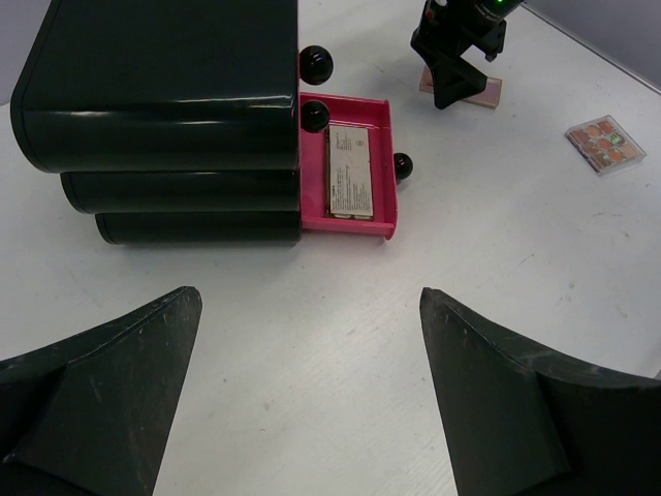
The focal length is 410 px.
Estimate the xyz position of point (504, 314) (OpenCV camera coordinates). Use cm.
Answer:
(18.1, 6.2, 40.1)

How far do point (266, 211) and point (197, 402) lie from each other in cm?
18.0

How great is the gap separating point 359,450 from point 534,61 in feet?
1.840

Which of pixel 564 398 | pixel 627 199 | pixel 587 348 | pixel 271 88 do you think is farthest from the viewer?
pixel 627 199

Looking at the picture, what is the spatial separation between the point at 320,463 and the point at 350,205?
0.246 metres

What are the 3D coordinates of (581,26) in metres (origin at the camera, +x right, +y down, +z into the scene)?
(0.404, -0.351, 0.625)

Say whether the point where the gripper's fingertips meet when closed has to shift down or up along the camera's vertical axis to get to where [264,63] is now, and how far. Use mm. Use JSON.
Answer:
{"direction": "up", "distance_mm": 151}

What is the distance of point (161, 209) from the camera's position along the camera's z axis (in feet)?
1.129

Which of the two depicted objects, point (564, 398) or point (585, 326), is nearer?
point (564, 398)

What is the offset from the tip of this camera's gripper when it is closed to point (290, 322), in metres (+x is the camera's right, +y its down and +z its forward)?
(-0.026, 0.052, 0.243)

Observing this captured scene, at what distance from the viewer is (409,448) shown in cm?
34.6

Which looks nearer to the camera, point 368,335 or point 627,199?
point 368,335

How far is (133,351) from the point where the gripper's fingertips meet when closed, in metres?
0.065

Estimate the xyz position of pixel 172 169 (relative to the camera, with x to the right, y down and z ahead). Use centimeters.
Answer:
(-11.3, -6.2, 30.4)

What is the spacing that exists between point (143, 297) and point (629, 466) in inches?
16.11

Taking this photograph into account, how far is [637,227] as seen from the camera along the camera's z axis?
450 mm

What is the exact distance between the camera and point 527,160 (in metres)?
0.489

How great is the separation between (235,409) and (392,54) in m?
0.498

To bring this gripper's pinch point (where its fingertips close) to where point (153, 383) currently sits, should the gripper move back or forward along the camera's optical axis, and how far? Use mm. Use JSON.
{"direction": "back", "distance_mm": 38}

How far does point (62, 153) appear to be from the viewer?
0.919ft

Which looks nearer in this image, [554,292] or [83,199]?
[83,199]

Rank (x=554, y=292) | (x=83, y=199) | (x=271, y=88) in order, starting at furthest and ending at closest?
(x=554, y=292) > (x=83, y=199) > (x=271, y=88)

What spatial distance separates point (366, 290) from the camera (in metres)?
0.409

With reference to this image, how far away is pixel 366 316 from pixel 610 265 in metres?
0.272

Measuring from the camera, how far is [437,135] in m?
0.502

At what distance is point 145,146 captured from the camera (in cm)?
28.2

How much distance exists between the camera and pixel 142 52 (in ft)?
0.949
